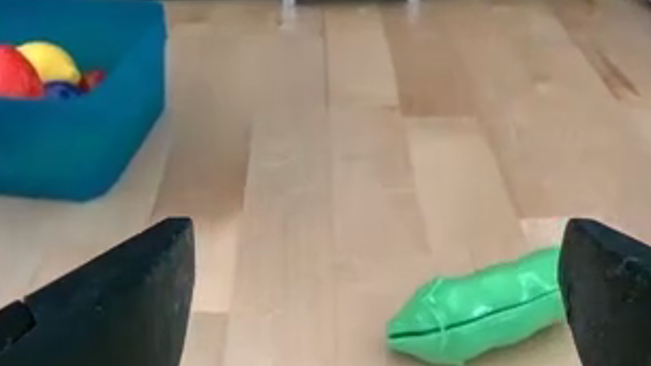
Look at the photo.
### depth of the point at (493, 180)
378 mm

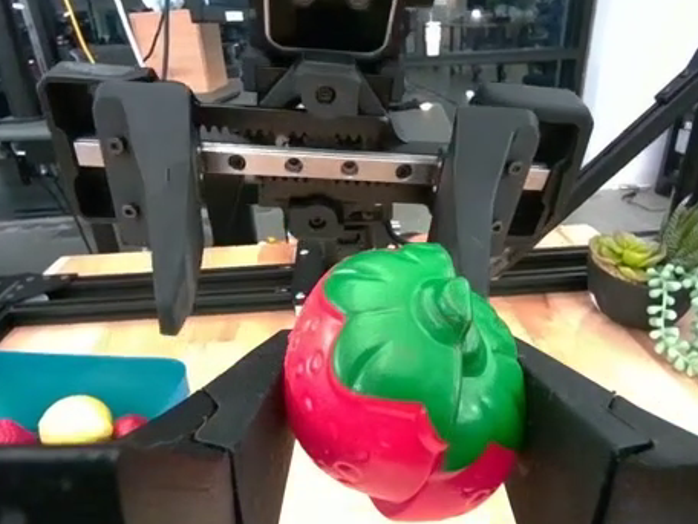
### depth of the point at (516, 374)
83 mm

